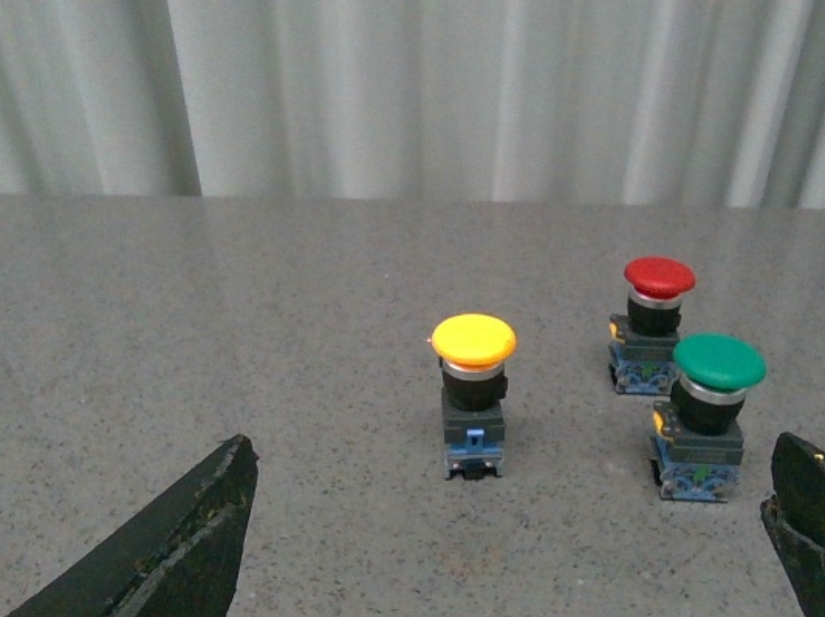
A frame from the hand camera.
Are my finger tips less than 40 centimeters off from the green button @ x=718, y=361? Yes.
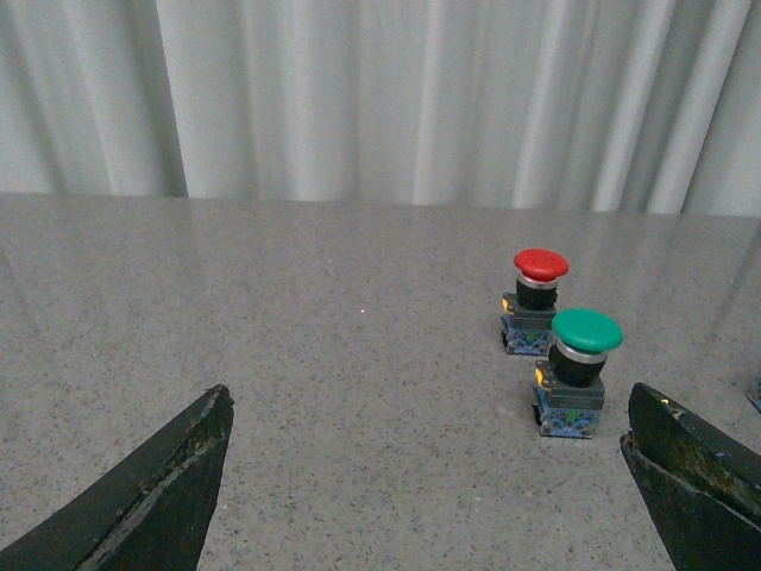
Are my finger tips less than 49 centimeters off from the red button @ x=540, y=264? Yes.
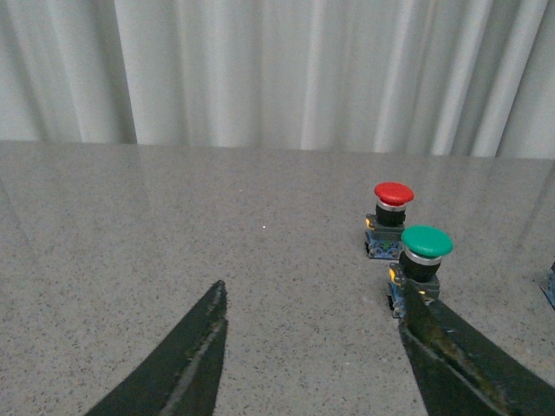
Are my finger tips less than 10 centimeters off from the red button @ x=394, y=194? No.
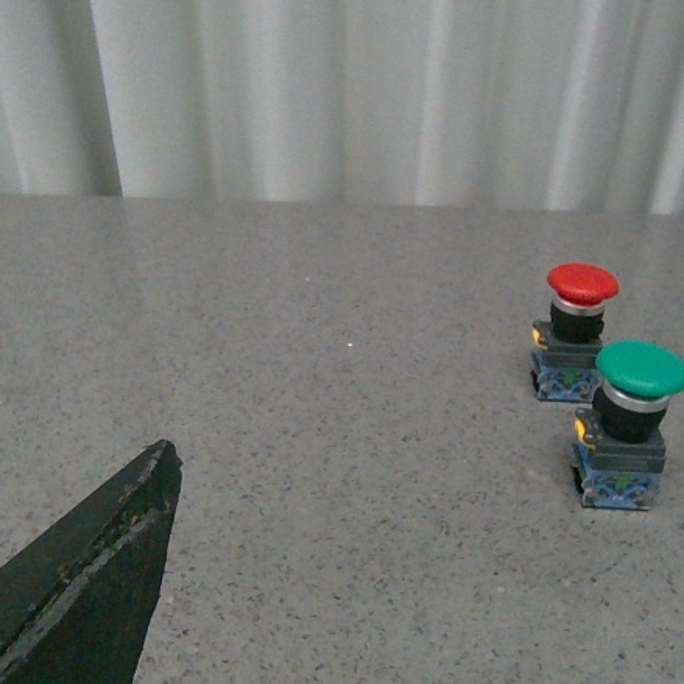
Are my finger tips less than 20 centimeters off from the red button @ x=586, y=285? No.
